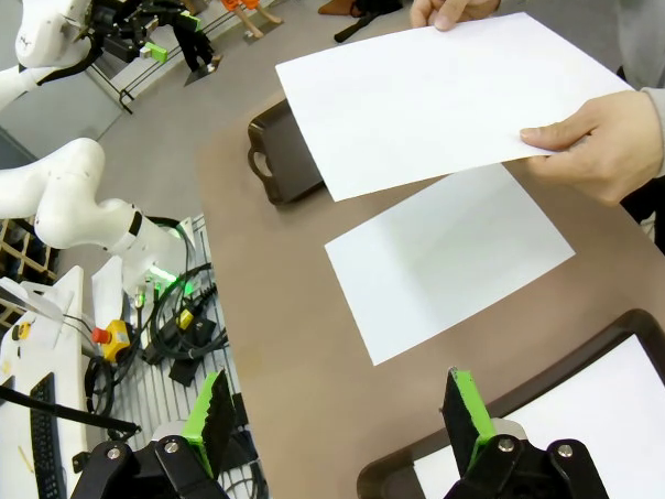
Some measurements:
Less than 10 cm between the lens and the surface at x=596, y=184?

nope

Which is nearer to the camera, would you say: the surface at x=301, y=288 or the surface at x=40, y=347?

the surface at x=301, y=288

Is the surface at x=505, y=143 in excess of 60 cm from the lens?

nope

Checking: how far is the surface at x=32, y=463 from my camera right now, in centimetres?

about 74.1 cm

How far away from the viewer does the surface at x=389, y=261 sit, in centimetres?

about 55.1 cm

